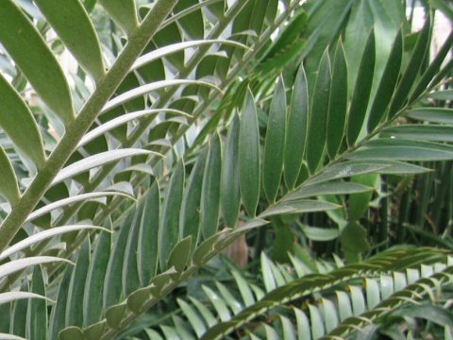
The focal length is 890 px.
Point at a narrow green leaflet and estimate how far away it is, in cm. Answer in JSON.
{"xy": [249, 155], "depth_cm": 98.6}
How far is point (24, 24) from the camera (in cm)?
69.6
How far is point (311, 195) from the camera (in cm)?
100.6
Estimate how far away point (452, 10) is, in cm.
123.8
